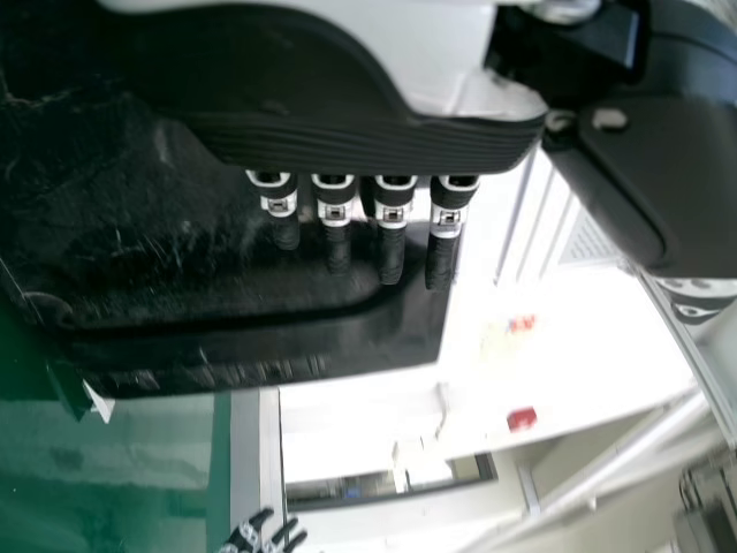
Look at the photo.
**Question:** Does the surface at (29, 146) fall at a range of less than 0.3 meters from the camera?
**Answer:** yes

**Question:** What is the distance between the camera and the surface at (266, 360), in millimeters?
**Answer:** That's 205 millimeters.

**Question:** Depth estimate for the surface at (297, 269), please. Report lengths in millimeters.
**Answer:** Close to 208 millimeters.

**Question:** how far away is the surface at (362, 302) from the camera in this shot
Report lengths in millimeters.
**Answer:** I'd say 203 millimeters.

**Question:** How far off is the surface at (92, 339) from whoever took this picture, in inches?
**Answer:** The camera is 7.1 inches from the surface at (92, 339).

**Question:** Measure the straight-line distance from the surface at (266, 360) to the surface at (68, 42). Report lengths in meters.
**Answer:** The distance is about 0.160 meters.

